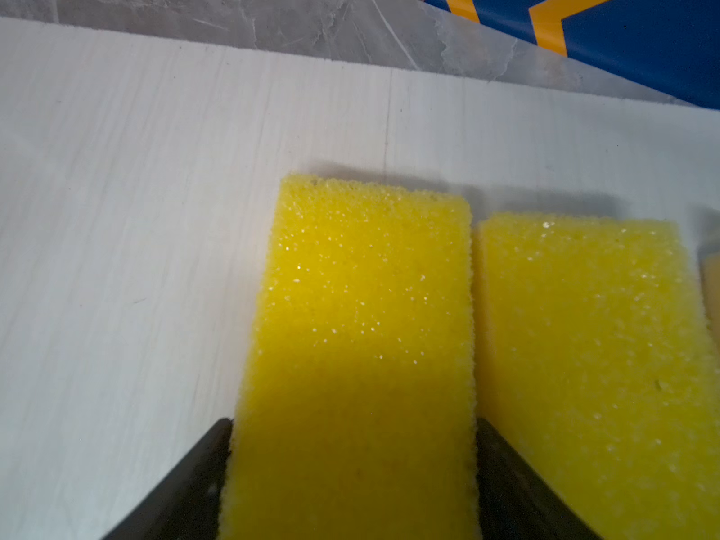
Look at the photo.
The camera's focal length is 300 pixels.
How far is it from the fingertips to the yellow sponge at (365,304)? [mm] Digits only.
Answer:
40
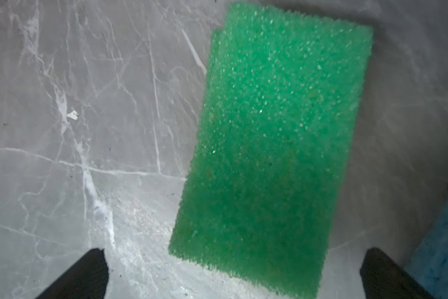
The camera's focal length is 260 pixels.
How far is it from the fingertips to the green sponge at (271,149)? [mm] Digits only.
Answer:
46
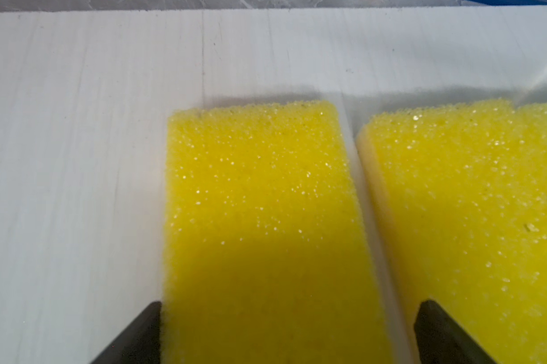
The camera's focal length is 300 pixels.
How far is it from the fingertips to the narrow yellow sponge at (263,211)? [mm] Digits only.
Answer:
33
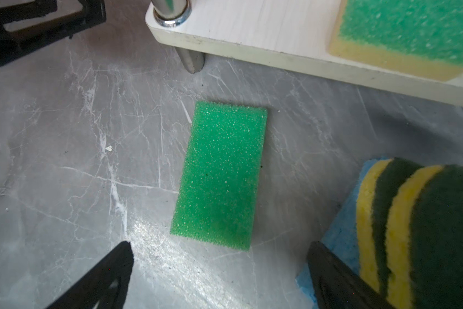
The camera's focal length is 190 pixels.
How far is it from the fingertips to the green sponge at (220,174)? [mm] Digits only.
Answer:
72
